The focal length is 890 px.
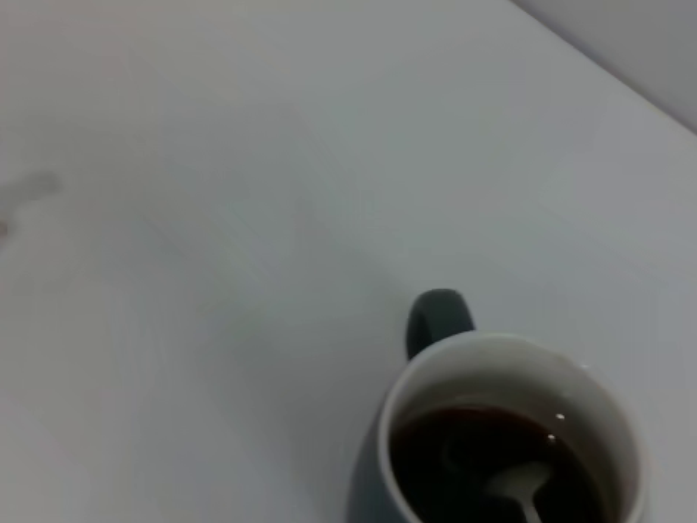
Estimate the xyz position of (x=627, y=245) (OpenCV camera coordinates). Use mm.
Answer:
(132, -8, 418)

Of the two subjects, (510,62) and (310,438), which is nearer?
(310,438)

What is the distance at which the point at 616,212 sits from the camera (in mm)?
431

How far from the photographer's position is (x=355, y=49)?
19.38 inches

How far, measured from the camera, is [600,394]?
272 millimetres

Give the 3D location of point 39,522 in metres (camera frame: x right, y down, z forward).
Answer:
(-0.109, 0.092, 0.323)

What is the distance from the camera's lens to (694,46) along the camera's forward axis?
442mm

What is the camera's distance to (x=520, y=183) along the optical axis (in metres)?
0.44

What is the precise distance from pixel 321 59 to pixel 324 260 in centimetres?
13.7

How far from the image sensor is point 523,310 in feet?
1.28

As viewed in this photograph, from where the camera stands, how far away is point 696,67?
0.45 meters

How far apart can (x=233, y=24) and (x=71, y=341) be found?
0.21 m

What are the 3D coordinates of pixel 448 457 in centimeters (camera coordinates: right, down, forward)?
(3.4, 6.6, 29.7)

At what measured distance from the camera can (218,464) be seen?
0.34m

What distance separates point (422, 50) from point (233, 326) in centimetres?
20.7

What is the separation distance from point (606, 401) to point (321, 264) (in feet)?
0.54

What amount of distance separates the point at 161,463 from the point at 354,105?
21.4cm

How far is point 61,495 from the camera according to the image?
0.33 m

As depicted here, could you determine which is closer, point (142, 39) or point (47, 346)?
point (47, 346)

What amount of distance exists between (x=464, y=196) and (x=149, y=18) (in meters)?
0.20
